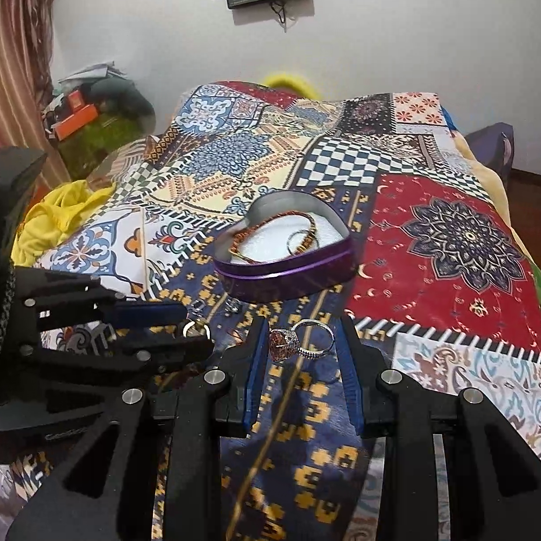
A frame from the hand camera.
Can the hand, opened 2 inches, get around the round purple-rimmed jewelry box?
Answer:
No
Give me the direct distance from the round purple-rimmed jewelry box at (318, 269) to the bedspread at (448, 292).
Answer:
3.6 inches
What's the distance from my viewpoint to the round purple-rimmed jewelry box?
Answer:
6.9 inches
